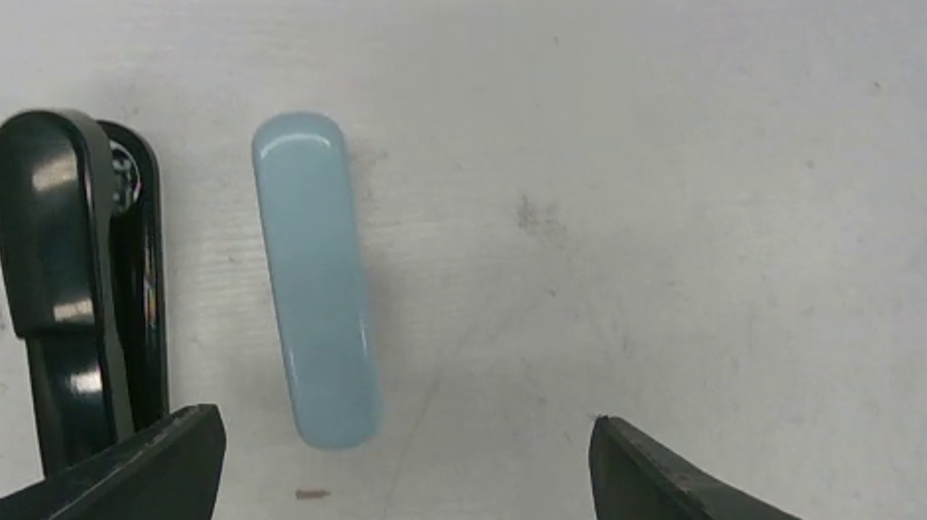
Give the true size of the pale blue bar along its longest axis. ~10.3 cm
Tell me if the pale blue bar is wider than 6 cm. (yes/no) no
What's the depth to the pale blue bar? ~22.7 cm
